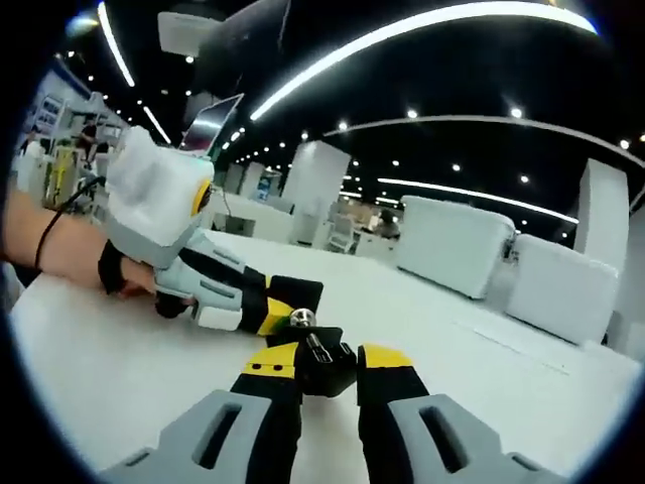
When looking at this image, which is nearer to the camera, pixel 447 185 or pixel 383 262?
pixel 383 262

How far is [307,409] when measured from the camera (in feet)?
0.335

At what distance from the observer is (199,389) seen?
8.4 cm

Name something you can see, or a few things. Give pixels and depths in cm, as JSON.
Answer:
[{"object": "black knob", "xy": [325, 371], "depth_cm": 9.6}]

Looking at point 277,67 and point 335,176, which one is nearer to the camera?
point 277,67

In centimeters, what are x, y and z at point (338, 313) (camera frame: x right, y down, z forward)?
(0.7, 9.2, 26.9)

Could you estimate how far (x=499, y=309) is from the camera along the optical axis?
531 mm

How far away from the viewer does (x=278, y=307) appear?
0.158 meters

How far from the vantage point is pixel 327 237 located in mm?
3657

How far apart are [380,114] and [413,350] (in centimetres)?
387.6

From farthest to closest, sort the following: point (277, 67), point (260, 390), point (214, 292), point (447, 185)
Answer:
point (447, 185)
point (277, 67)
point (214, 292)
point (260, 390)

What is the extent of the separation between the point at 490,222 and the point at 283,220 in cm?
194.4

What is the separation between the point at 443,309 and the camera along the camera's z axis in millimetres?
415

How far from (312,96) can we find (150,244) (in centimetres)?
404.8

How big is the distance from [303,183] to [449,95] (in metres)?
3.441

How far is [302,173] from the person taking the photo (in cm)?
457.4

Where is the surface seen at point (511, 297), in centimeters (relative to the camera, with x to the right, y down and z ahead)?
(54.4, 16.6, 46.1)

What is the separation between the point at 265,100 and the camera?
10.313 ft
